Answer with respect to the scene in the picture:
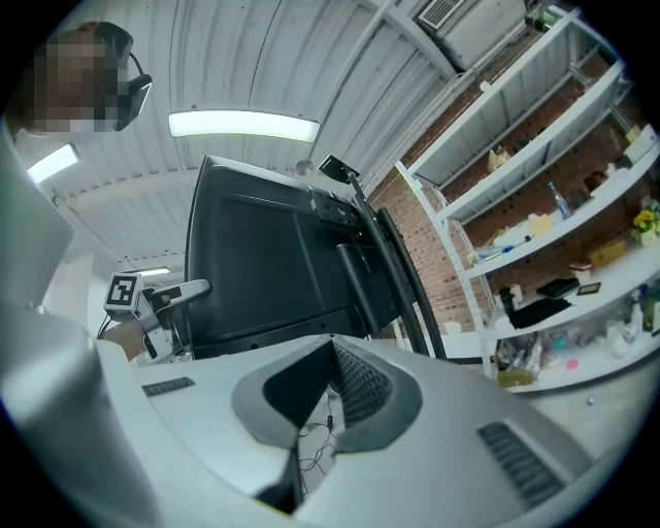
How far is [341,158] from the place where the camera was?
1907 millimetres

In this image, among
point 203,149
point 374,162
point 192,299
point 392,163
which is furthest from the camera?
point 374,162

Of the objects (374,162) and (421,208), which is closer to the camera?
(421,208)

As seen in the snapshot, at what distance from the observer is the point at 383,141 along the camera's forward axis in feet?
5.756

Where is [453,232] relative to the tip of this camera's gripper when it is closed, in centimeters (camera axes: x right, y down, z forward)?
(125.5, -35.2, 123.0)

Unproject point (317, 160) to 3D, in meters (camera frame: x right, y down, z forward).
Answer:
(-0.183, -1.345, 1.844)

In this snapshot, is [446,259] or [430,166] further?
[446,259]

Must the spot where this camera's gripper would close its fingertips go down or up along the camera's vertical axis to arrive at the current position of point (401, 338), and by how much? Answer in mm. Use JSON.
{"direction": "down", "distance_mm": 981}

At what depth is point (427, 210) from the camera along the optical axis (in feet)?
3.177

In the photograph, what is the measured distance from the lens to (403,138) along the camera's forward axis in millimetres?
1459

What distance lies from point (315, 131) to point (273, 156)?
0.722m

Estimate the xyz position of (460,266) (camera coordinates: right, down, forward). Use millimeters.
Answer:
(823, 31, 822)

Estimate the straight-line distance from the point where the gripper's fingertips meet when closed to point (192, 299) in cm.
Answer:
26.0

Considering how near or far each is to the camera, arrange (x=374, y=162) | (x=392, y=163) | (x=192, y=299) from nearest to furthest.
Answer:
(x=192, y=299) < (x=392, y=163) < (x=374, y=162)

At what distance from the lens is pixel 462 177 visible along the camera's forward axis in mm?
1130

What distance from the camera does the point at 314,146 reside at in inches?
64.72

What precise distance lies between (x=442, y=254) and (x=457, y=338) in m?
0.974

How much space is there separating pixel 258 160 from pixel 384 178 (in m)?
1.666

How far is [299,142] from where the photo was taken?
5.006 ft

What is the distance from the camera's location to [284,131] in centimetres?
104.4

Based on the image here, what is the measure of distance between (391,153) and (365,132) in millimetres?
414

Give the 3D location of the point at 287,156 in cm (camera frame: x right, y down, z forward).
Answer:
(-53.2, -128.6, 164.6)

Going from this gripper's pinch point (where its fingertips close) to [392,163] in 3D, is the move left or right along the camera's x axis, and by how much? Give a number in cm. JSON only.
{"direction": "right", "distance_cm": 81.3}

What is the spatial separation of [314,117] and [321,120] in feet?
0.284

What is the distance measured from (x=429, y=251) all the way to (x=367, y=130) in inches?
64.86

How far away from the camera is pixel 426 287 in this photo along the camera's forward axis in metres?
1.675

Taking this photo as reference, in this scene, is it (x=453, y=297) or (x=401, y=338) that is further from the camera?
(x=401, y=338)
